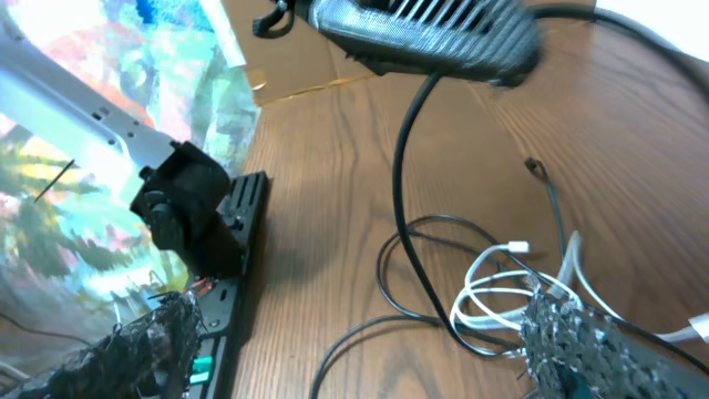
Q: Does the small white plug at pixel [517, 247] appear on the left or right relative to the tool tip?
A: Right.
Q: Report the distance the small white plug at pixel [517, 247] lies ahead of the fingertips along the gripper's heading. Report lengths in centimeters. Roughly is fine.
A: 25 cm.
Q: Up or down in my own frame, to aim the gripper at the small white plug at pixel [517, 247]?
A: Down.
